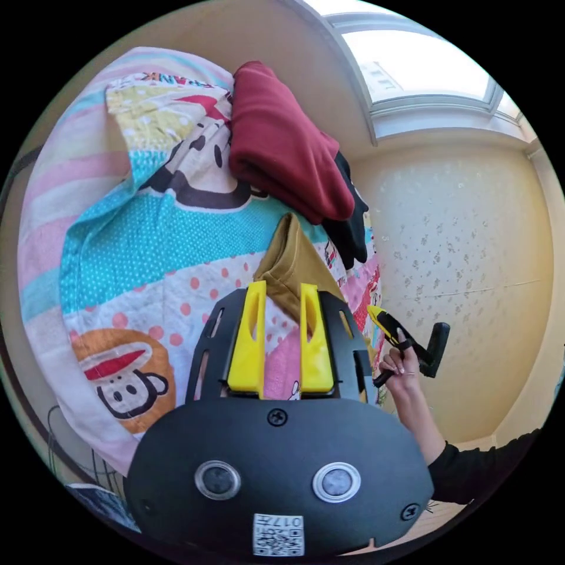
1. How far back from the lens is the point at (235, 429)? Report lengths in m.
About 0.041 m.
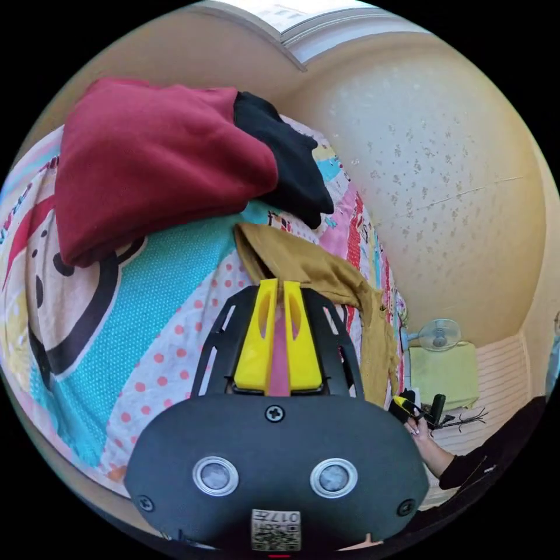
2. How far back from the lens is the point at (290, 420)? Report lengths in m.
About 0.044 m.
